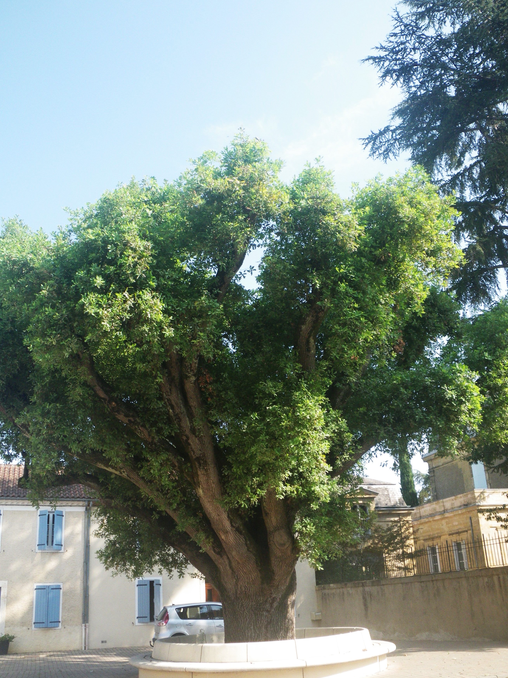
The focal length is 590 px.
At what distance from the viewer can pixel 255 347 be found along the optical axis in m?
11.6

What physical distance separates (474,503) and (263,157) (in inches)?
659

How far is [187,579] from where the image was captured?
24.0 metres

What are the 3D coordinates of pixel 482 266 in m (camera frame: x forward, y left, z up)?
(16.45, -6.34, 2.02)

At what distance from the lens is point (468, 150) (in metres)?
17.6

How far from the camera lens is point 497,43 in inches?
624

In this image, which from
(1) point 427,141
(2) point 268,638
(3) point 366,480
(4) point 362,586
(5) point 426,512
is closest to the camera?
(2) point 268,638

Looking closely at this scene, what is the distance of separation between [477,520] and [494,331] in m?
12.7

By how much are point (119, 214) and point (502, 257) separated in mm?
11379

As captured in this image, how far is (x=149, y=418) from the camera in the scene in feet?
36.5

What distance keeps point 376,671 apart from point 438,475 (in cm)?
1921

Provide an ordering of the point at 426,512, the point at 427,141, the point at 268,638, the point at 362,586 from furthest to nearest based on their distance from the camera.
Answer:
the point at 426,512, the point at 362,586, the point at 427,141, the point at 268,638

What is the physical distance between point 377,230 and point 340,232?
4.10 feet

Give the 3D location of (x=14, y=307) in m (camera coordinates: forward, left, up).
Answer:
(10.01, 4.08, 0.54)

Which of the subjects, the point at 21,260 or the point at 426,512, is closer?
the point at 21,260

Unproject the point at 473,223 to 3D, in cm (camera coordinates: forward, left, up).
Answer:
(1625, -603, 317)

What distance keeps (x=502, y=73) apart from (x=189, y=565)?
2031 centimetres

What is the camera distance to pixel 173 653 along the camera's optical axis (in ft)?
35.0

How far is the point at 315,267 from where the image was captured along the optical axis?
1059 centimetres

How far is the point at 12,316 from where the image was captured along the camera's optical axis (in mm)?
10768

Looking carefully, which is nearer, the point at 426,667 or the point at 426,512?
the point at 426,667

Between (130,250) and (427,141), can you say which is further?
(427,141)

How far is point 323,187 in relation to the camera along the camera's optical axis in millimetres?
10387
